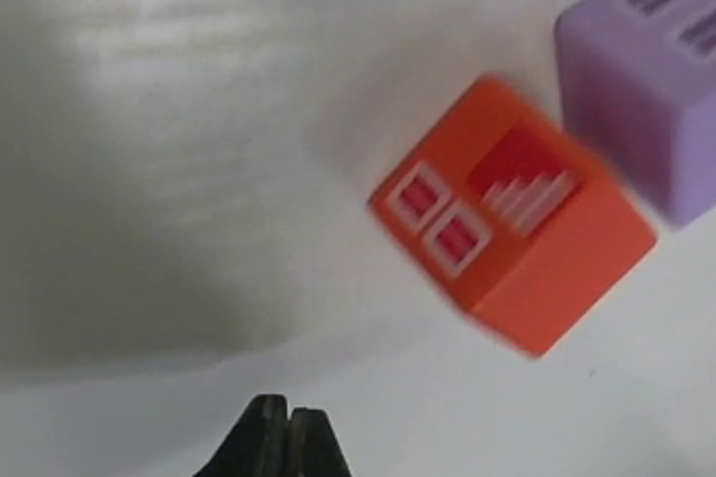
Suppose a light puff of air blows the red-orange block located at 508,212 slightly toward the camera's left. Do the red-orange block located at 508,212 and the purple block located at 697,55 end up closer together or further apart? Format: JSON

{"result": "further apart"}

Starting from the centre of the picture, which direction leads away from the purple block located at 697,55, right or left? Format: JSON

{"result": "left"}

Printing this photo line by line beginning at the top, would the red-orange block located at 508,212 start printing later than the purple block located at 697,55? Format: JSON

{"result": "yes"}

